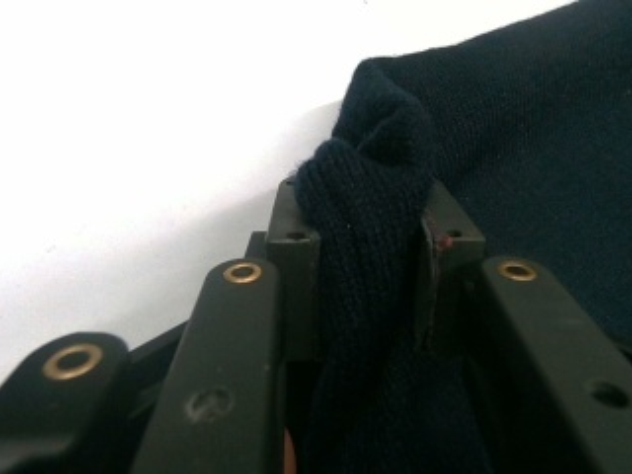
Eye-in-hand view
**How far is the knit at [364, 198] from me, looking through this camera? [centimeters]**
about 8.8 centimeters

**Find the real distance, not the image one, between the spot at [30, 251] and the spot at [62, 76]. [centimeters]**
about 5.7 centimeters

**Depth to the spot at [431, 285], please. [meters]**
about 0.082 meters

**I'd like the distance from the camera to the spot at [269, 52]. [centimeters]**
about 14.7 centimeters

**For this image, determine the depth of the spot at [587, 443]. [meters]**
about 0.044 meters

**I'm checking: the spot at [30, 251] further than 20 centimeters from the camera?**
no

